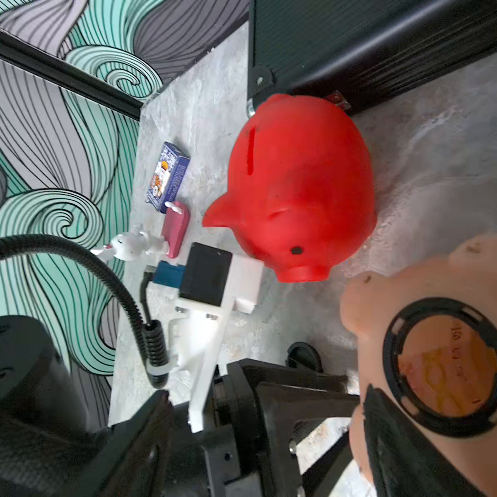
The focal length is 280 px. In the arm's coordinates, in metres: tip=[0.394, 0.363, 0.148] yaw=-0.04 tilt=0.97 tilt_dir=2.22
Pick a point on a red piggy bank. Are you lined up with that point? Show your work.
Red piggy bank: at (296, 208)
Spot straight below the gripper: (396, 359)
Error right in the image: about -0.013 m
Error up in the image: about 0.081 m
Image right, in the arm's axes = (cos(yaw), sin(yaw)) = (cos(-0.04), sin(-0.04)) = (0.999, -0.040)
Image up, in the arm's axes = (-sin(yaw), cos(yaw)) = (0.040, 0.999)
Move = error right * image right + error up * image up = -0.013 * (0.999, -0.040) + 0.081 * (0.040, 0.999) = (-0.010, 0.081) m
Target = tip + move = (0.394, 0.363) + (-0.010, 0.081) = (0.384, 0.444) m
Distance to move = sqrt((-0.010)^2 + 0.081^2) = 0.082 m
Lined up (within 0.02 m)? 0.082 >= 0.02, so no
